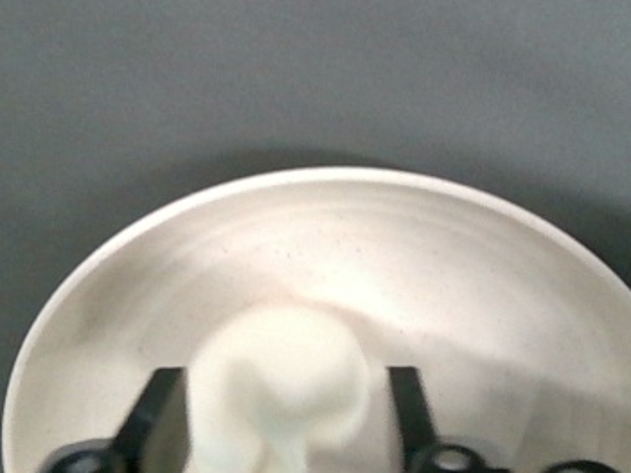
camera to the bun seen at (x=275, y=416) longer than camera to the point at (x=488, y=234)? Yes.
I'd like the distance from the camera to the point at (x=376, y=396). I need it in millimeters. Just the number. 223
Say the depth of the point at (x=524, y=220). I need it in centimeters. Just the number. 17.3
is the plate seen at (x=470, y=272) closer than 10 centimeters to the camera No.
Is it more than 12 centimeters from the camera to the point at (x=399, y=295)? Yes.
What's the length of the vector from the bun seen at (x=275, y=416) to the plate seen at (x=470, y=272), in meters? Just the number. 0.075
